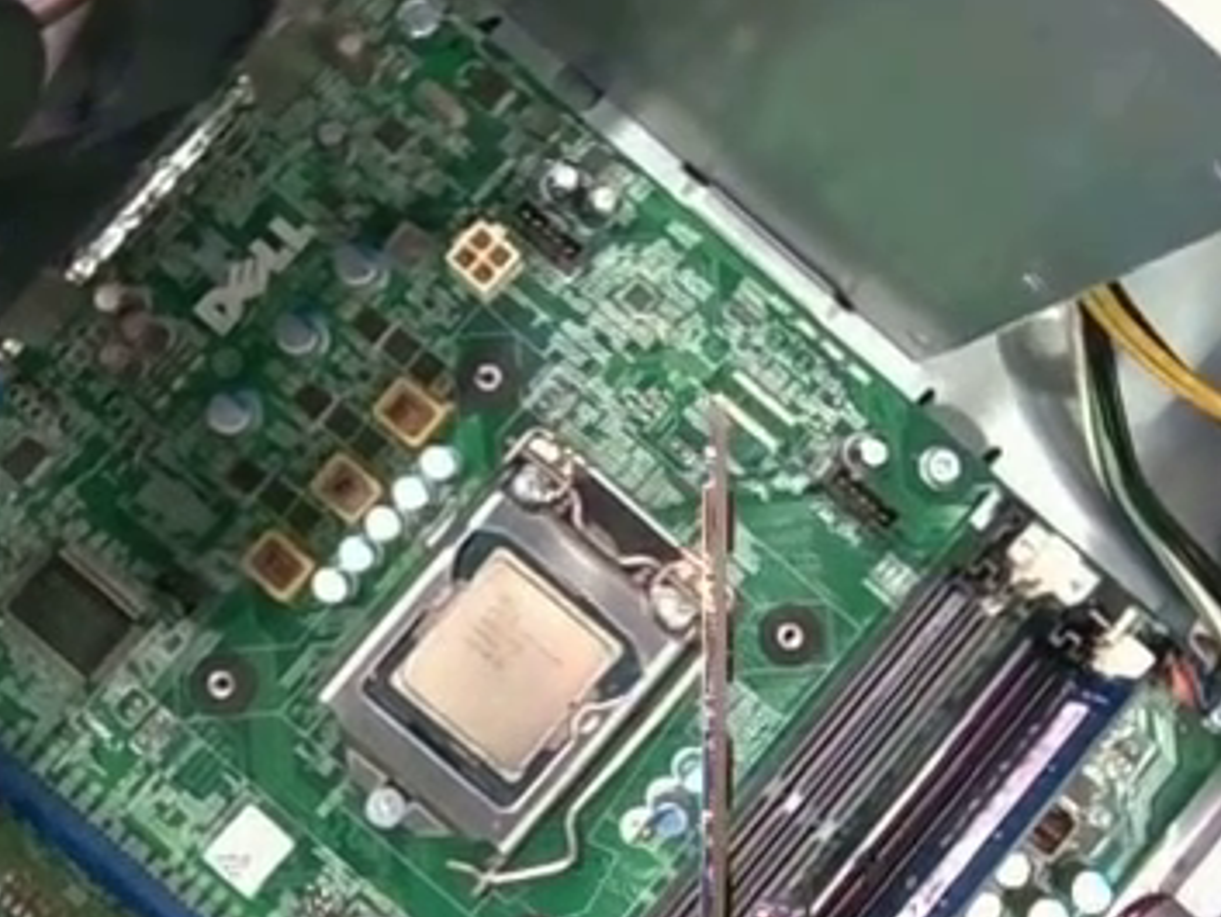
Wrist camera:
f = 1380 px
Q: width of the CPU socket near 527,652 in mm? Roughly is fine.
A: 47 millimetres
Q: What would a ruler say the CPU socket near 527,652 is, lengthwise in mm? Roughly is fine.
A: 67 millimetres
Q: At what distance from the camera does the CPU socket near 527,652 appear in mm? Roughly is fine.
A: 251 millimetres
